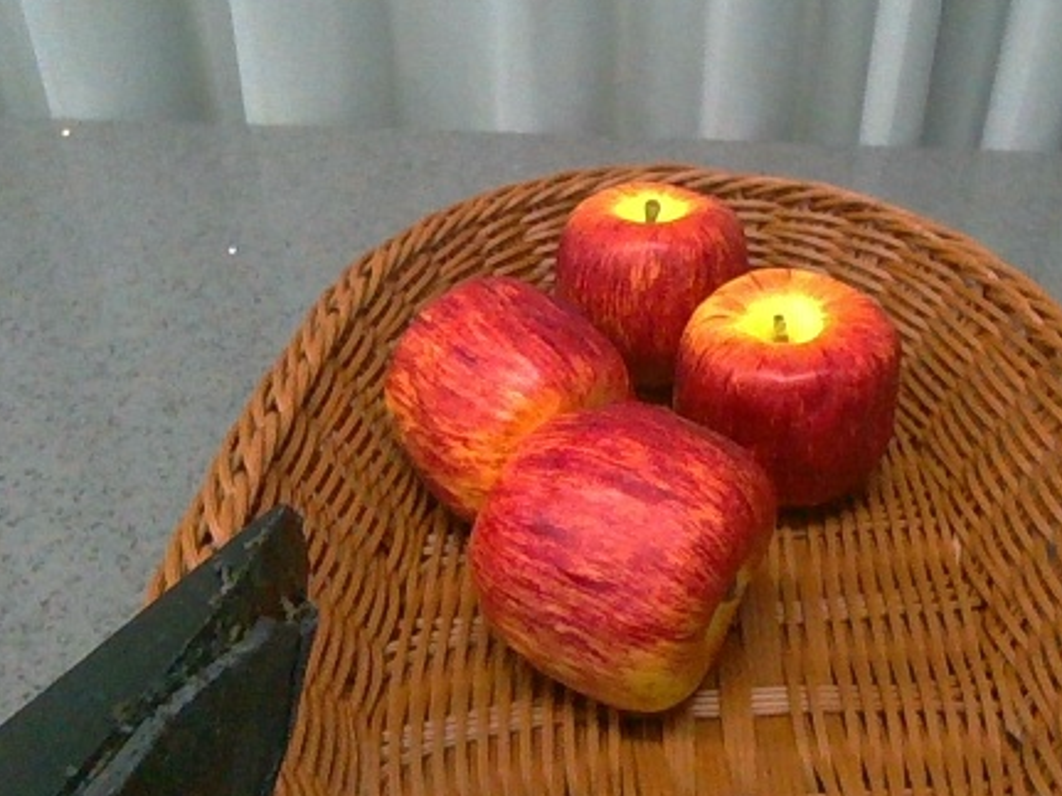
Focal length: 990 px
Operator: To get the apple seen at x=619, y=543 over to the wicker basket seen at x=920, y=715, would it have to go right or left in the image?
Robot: right
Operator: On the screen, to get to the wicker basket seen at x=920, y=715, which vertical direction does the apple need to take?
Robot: down
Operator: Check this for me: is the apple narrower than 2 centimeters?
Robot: No
